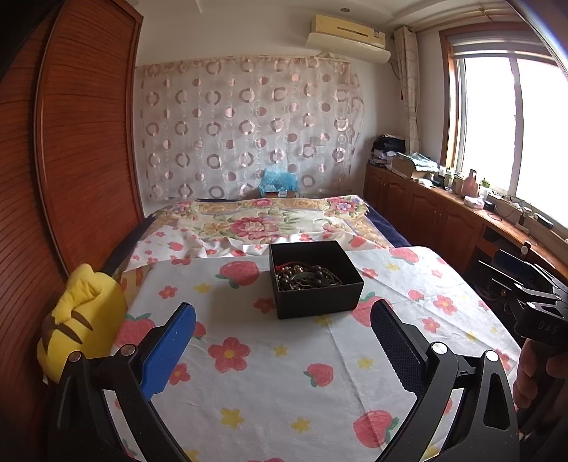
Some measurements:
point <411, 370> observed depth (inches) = 2.4
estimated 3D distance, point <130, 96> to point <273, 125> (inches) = 54.1
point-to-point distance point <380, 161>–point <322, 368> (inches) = 89.8
